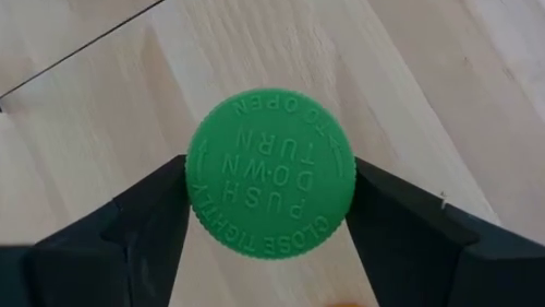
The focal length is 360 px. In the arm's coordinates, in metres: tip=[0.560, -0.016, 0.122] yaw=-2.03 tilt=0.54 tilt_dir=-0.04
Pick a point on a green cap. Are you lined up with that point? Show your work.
Green cap: at (270, 175)
Where the gripper would land: (270, 172)
Offset right in the picture ≈ 0.003 m
Offset up in the picture ≈ 0.000 m
Picture right, in the arm's axes = (cos(yaw), sin(yaw)) = (cos(-2.03), sin(-2.03)) = (-0.443, -0.896)
Picture up, in the arm's axes = (-sin(yaw), cos(yaw)) = (0.896, -0.443)
Move = offset right × picture right + offset up × picture up = 0.003 × (-0.443, -0.896) + 0.000 × (0.896, -0.443) = (-0.001, -0.003) m
Target = tip + move = (0.560, -0.016) + (-0.001, -0.003) = (0.559, -0.019) m
Length of the move = √((-0.001)² + (-0.003)²) = 0.003 m
Lined up (within 0.02 m)? 0.003 < 0.02, so yes
